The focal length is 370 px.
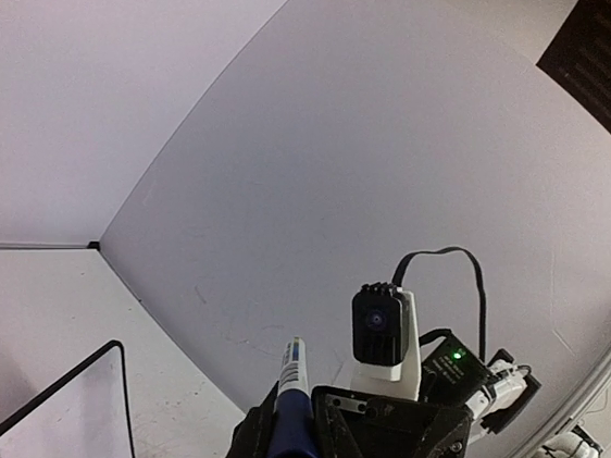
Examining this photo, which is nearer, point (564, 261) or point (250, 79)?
point (564, 261)

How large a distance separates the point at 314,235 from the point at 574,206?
0.541 metres

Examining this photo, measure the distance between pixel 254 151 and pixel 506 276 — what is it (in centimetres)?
57.0

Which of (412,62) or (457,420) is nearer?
(457,420)

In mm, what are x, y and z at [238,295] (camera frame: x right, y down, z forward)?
(-139, 138, 756)

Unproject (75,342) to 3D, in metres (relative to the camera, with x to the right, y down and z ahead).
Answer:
(-0.384, 0.190, 0.518)

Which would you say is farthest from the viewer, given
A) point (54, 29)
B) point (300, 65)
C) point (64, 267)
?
point (300, 65)

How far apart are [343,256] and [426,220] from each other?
0.176 meters

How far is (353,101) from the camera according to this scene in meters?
0.726

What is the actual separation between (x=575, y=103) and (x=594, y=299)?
1.345 feet

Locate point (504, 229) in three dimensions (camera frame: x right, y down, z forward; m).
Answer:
(0.385, 0.000, 0.646)

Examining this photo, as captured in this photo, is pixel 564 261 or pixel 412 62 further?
pixel 412 62

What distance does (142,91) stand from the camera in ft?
2.098

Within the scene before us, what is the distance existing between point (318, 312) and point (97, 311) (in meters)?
0.435

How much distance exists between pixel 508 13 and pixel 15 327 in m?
1.777

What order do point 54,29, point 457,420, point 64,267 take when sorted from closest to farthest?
point 457,420, point 54,29, point 64,267

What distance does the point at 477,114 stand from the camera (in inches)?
26.26

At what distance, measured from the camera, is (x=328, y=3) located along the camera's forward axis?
750mm

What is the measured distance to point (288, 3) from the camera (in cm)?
77.2

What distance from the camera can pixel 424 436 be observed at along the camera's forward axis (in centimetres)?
17.2

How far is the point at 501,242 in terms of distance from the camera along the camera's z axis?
0.646 meters

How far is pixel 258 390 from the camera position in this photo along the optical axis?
723 mm

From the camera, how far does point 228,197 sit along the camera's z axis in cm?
77.3
